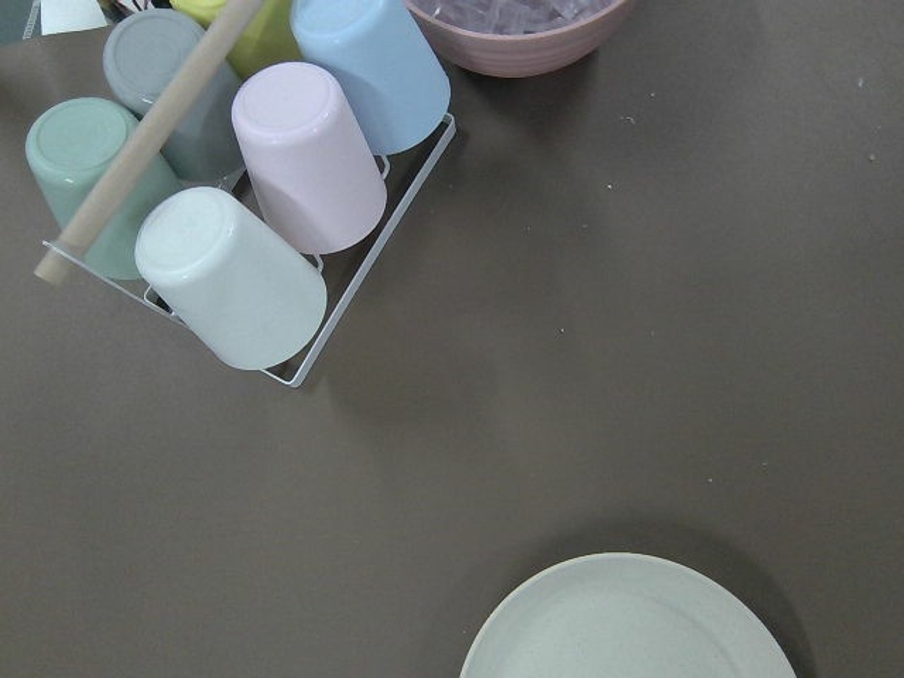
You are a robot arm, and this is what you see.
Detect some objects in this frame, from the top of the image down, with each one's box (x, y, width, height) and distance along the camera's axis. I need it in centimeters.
1. pink bowl: [405, 0, 231, 78]; 42.6 cm
2. light blue cup: [291, 0, 160, 155]; 36.5 cm
3. yellow cup: [171, 0, 130, 79]; 38.4 cm
4. gray cup: [103, 10, 140, 172]; 34.7 cm
5. pale pink cup: [232, 62, 155, 192]; 34.2 cm
6. green cup: [25, 97, 157, 183]; 33.4 cm
7. white wire cup rack: [42, 113, 414, 275]; 49.0 cm
8. white cup: [136, 186, 190, 184]; 33.6 cm
9. white plate: [460, 554, 334, 124]; 40.3 cm

